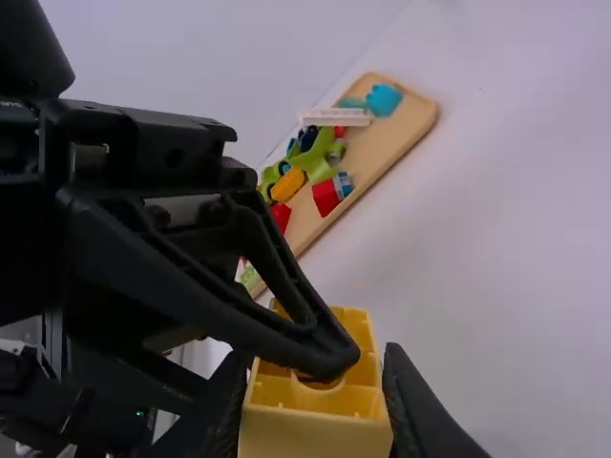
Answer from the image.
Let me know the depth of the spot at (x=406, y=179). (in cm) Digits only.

40.5

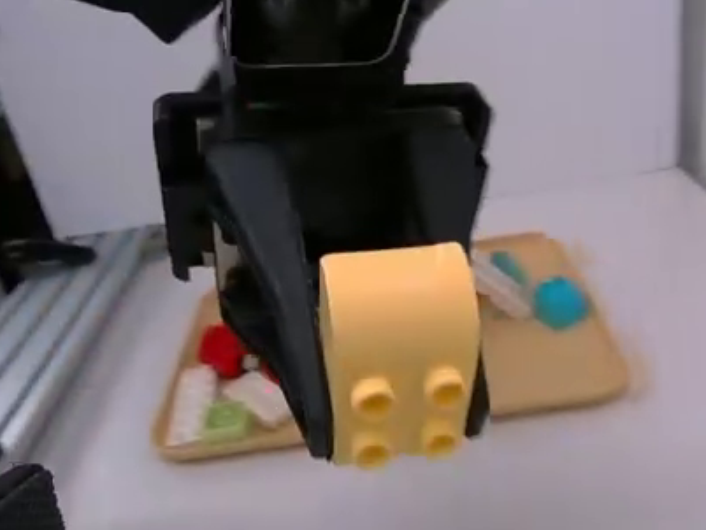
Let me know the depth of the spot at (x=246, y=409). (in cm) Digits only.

55.7

